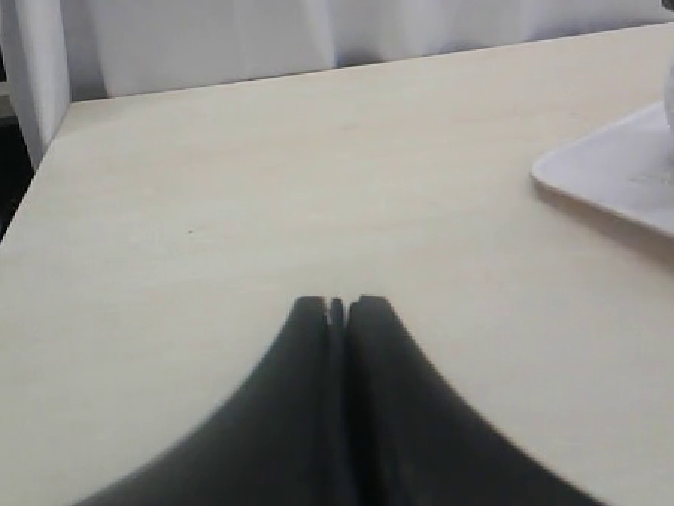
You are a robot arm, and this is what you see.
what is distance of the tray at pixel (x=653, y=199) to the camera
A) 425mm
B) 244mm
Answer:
A
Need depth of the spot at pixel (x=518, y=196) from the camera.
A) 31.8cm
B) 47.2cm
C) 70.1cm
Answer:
B
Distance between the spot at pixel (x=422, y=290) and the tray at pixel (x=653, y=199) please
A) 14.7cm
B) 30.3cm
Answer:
A
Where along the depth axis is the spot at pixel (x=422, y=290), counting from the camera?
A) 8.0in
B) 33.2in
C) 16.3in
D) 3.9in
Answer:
C
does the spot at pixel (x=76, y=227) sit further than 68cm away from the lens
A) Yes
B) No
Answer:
B
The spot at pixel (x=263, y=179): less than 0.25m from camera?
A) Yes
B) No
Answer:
B
